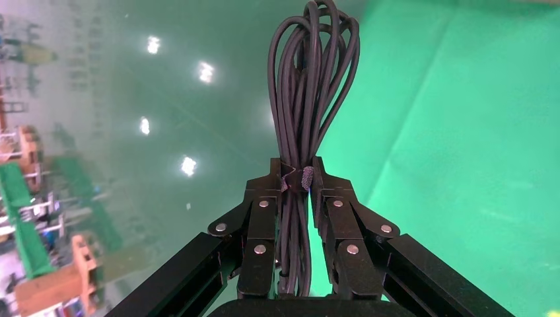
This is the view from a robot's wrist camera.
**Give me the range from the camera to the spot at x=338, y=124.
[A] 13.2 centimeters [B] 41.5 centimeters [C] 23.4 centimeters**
[B] 41.5 centimeters

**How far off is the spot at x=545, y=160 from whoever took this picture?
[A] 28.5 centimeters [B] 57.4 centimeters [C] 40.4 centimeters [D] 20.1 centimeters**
[A] 28.5 centimeters

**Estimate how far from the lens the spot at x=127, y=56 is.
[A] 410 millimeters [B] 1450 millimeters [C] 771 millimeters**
[C] 771 millimeters

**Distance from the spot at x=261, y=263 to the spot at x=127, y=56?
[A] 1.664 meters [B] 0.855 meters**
[B] 0.855 meters

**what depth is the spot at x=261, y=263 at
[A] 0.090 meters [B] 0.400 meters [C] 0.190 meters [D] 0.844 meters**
[A] 0.090 meters

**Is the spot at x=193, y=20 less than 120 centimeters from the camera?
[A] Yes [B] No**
[A] Yes

